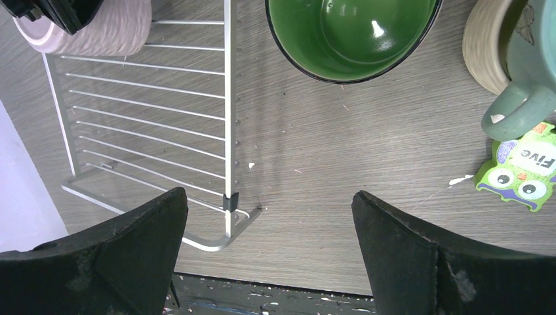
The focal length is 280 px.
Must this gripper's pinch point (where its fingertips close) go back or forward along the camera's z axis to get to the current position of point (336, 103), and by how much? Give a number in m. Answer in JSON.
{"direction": "forward", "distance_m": 0.144}

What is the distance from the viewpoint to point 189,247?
492 millimetres

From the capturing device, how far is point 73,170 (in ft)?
1.456

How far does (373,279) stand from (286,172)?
0.766ft

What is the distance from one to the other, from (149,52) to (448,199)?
1.314 ft

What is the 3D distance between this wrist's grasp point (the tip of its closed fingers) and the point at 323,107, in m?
0.177

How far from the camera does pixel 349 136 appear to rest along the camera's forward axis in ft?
0.982

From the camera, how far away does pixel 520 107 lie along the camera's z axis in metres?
0.126

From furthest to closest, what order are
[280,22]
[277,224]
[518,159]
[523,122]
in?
[277,224] → [518,159] → [280,22] → [523,122]

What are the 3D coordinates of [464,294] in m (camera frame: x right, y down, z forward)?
(0.043, 0.030, 0.063)

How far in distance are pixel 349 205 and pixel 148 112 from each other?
0.315 m

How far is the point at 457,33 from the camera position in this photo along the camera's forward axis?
230 millimetres

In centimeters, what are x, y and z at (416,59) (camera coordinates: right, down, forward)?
(12.5, -9.0, 24.8)

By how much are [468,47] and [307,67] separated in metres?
0.124

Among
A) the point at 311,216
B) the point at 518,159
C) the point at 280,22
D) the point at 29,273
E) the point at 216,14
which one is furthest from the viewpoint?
the point at 311,216

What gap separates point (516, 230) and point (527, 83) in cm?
19.4

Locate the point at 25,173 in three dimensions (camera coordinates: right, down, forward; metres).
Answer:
(-0.607, 0.030, 0.682)

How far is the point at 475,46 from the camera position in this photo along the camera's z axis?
0.186 meters

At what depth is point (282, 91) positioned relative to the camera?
315 mm

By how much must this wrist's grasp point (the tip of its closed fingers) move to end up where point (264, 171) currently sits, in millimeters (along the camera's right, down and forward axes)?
(-10, -5, 214)

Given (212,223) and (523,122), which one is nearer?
(523,122)

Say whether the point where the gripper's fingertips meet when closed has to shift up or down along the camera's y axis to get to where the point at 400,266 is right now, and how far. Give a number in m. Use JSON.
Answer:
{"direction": "down", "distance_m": 0.017}

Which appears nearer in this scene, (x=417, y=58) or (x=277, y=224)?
(x=417, y=58)

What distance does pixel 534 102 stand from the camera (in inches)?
4.82

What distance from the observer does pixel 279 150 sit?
0.343 metres

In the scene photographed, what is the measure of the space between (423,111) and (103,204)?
428mm
